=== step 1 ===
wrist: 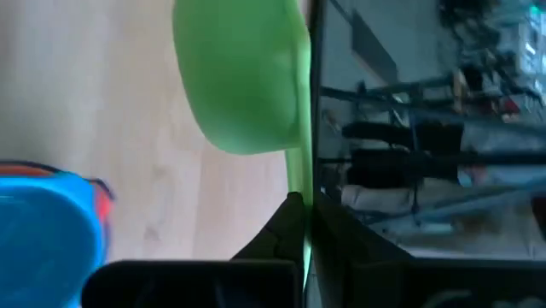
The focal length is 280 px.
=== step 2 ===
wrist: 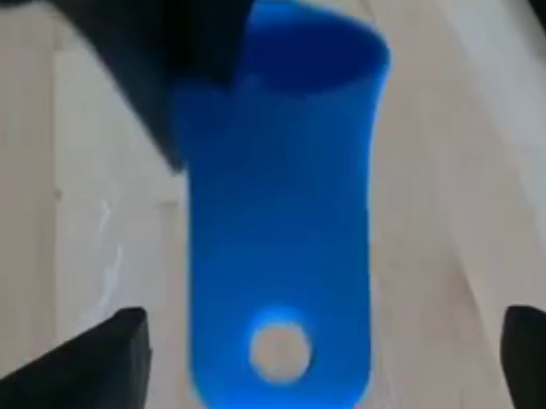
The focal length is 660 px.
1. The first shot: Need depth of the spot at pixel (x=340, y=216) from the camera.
Roughly 8.1 centimetres.
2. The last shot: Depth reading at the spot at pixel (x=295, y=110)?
Roughly 14.9 centimetres.
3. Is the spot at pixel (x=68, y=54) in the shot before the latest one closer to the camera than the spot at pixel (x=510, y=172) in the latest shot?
Yes.
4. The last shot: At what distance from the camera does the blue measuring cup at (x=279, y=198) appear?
Roughly 13.3 centimetres.
